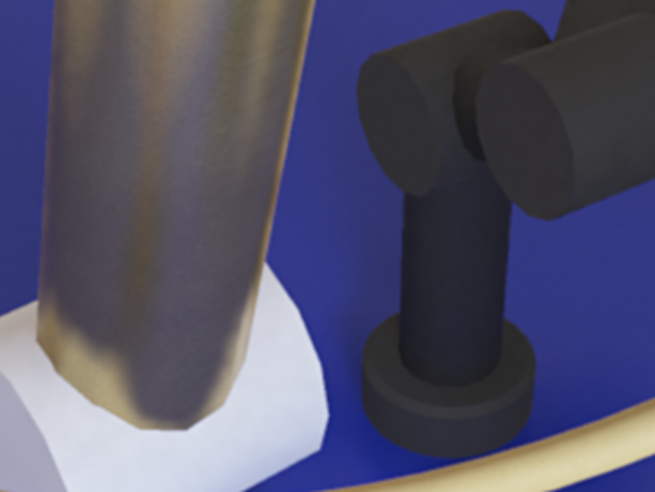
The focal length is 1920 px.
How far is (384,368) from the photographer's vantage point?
95.9cm

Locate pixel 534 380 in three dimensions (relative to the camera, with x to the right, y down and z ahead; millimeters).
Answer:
(105, 68, 970)

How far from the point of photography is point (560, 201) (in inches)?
29.98

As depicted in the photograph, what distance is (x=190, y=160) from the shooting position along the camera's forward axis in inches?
24.13

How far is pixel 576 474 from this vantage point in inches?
18.51

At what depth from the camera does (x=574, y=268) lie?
1077 mm

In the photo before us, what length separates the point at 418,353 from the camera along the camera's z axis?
94.3 cm

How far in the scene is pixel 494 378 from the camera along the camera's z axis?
3.127 ft

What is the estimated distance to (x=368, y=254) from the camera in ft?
3.567

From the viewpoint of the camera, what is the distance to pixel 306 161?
3.796 ft
